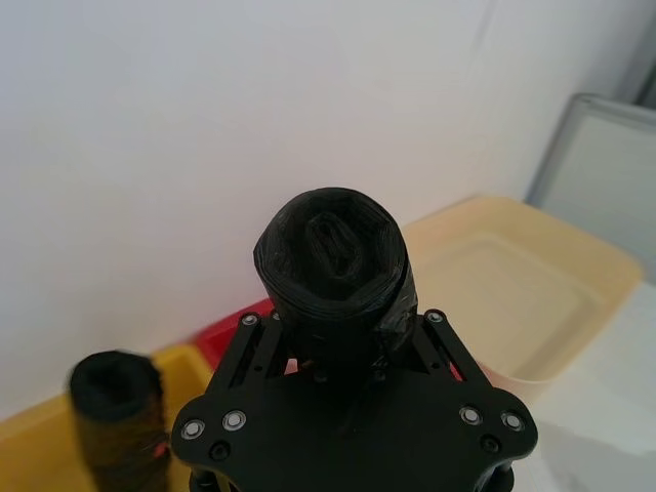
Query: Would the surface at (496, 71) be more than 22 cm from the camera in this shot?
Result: yes
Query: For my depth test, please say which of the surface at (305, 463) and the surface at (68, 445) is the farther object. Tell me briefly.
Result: The surface at (68, 445), it's more distant.
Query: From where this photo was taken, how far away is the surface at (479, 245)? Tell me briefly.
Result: 71.9 cm.
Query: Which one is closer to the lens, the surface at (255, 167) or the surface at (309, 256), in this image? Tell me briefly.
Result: Pretty sure it's the surface at (309, 256).
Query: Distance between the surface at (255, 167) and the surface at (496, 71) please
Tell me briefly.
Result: Somewhere around 40.5 cm.
